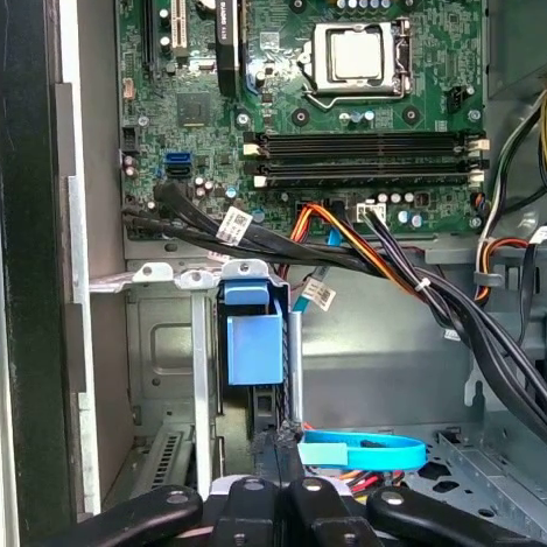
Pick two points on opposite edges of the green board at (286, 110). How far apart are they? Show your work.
Actual size ~ 24.4 cm
Opposite edges: (123, 110), (482, 110)
Apparent size = 482 - 123 = 359 px
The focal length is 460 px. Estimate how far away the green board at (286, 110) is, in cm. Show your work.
Distance from the camera = focal length * actual size / apparent size = 460 * 24.4 / 359 = 31.3 cm
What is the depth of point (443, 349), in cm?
34.0
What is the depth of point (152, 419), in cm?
33.1
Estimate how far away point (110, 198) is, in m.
0.279
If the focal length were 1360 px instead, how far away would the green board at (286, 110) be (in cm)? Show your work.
Distance from the camera = focal length * actual size / apparent size = 1360 * 24.4 / 359 = 92.4 cm
